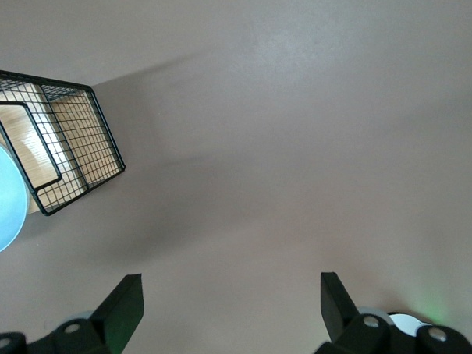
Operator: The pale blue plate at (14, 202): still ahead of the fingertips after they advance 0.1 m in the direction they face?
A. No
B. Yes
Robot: B
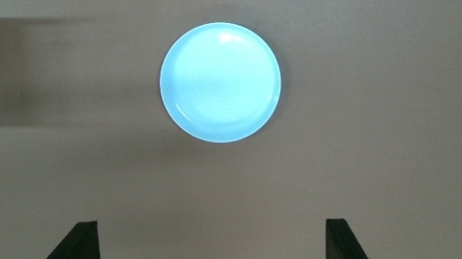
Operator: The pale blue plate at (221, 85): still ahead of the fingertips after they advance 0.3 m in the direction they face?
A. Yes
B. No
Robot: A
